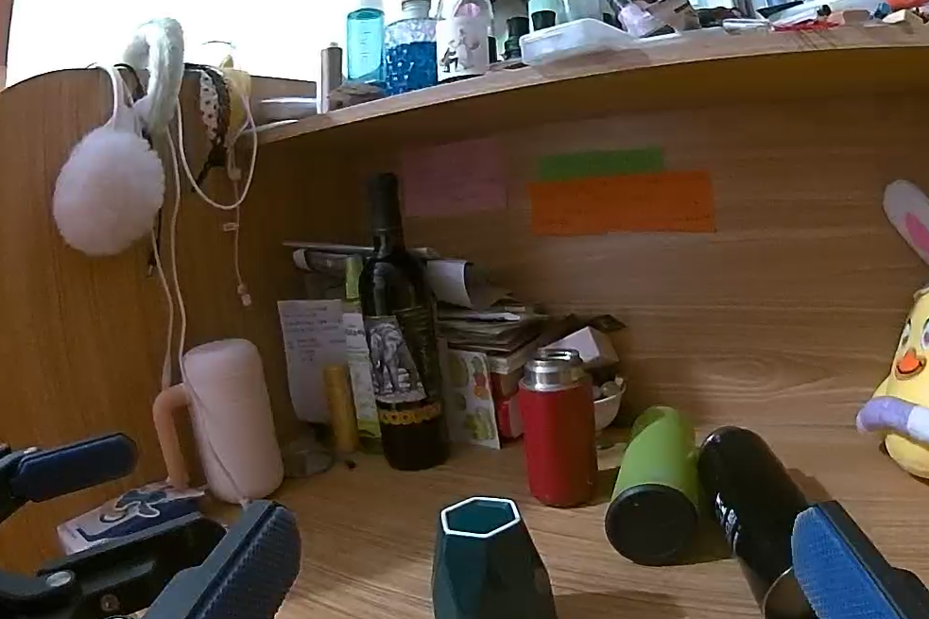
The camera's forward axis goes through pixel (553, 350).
Q: quick one: x, y, z of the red flask from the camera in centimeters? axes x right, y up, z backward.
A: [0.7, -3.5, -46.4]
Q: What are the camera-frame x, y, z coordinates of the dark hexagonal cup, in centimeters? The axes are x right, y up, z backward.
A: [-2.6, -14.0, -28.7]
Q: Locate the black bottle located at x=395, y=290 in 3D relative to the camera. Output x, y, z in centimeters, where the axes are x right, y up, z backward.
A: [-14.2, 5.1, -54.4]
